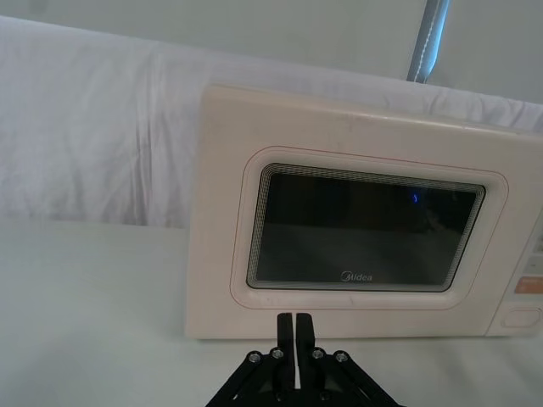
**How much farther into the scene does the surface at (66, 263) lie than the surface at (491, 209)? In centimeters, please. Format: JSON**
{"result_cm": 10.4}

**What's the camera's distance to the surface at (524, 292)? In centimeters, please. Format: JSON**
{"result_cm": 38.5}

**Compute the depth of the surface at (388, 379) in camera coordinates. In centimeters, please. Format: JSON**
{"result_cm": 33.4}

